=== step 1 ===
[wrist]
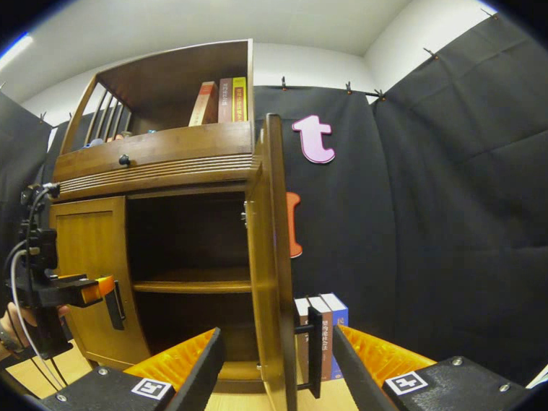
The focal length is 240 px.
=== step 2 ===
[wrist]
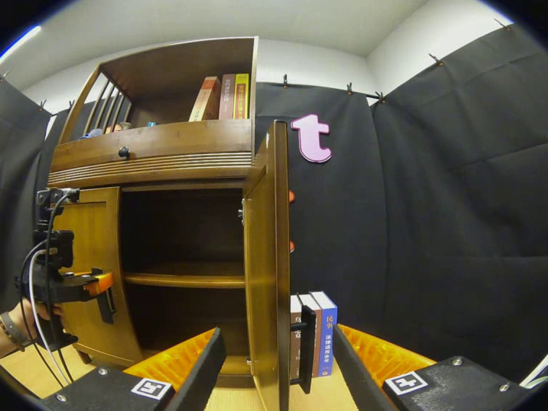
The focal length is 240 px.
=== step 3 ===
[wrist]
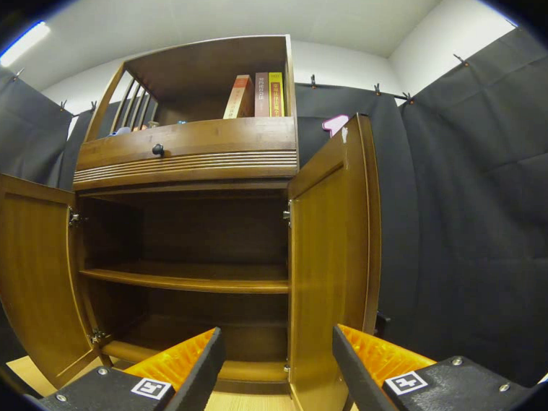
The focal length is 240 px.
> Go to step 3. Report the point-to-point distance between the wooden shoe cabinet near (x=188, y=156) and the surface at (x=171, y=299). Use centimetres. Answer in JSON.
{"result_cm": 66.3}
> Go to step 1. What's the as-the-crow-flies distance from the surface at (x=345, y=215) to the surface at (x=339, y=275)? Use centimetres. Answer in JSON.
{"result_cm": 32.5}
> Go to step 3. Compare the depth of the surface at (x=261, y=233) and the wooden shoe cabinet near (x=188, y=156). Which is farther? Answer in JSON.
{"result": "surface at (x=261, y=233)"}
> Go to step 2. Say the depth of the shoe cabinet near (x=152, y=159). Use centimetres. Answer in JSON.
{"result_cm": 46.9}
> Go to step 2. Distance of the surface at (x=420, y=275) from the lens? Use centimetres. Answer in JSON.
{"result_cm": 83.7}
